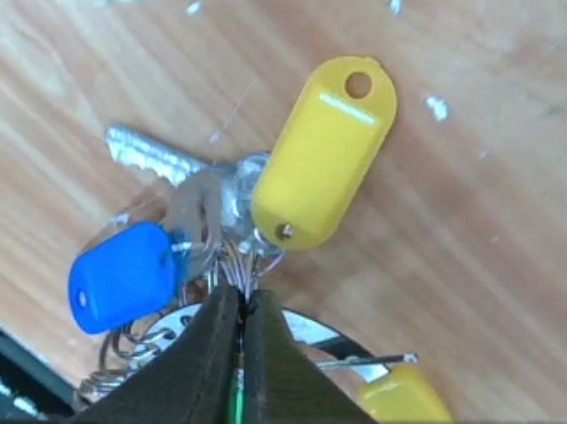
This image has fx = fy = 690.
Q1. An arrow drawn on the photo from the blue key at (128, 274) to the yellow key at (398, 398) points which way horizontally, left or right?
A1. right

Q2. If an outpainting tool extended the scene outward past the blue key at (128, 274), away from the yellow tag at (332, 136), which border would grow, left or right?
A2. left

